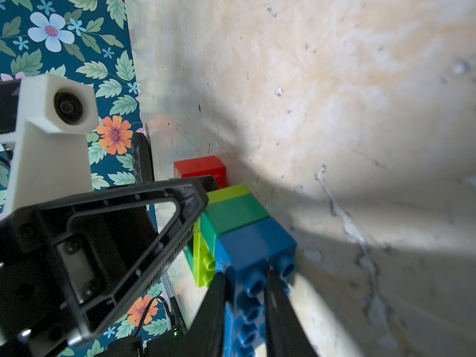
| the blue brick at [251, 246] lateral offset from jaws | 0.5 cm to the right. |
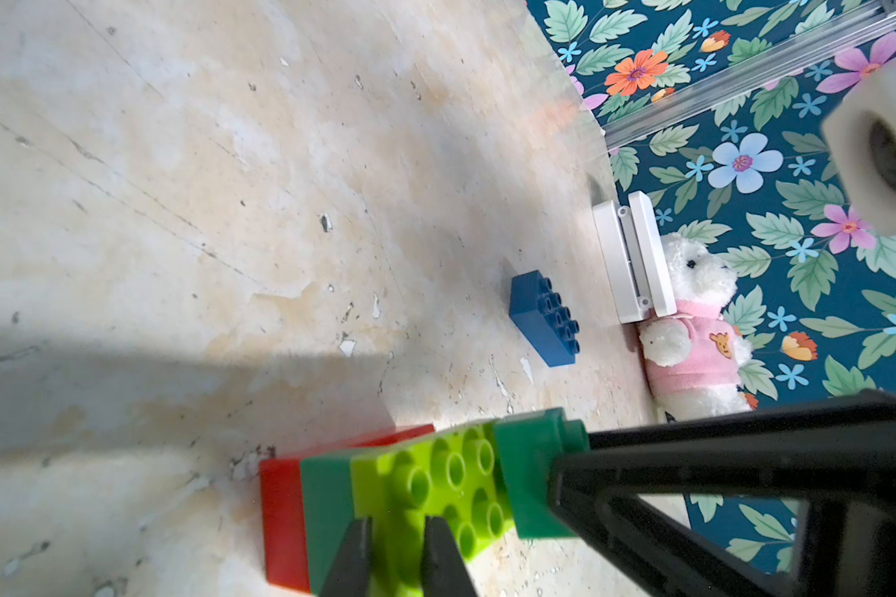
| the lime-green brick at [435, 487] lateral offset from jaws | 0.7 cm to the right. |
